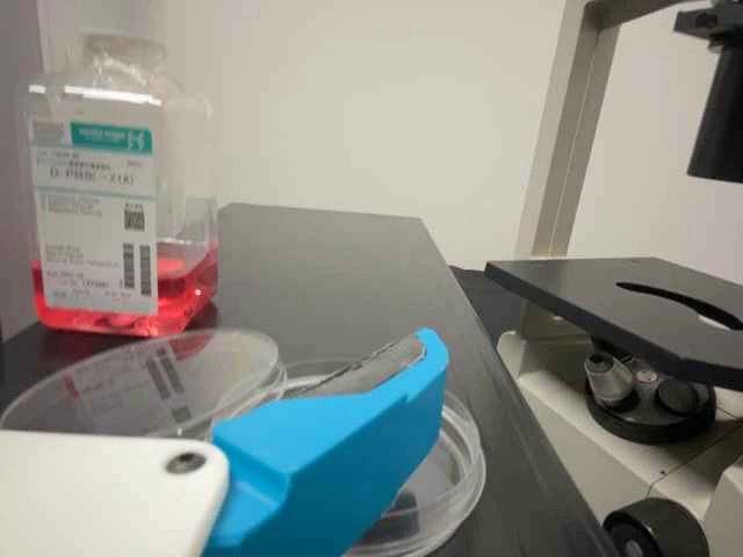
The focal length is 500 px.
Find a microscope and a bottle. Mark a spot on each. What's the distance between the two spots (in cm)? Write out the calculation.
Microscope: pixel (654, 480), depth ≈ 29.7 cm
Bottle: pixel (114, 136), depth ≈ 23.4 cm
Gap across the image ≈ 33.6 cm
Depth gap = 29.7 − 23.4 = 6.3 cm
Straight-line distance = √(gap across the image² + depth gap²) = √(33.6² + 6.3²) = 34.2 cm
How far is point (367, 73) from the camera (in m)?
0.92
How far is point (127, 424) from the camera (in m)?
0.19
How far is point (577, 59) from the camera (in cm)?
39.3
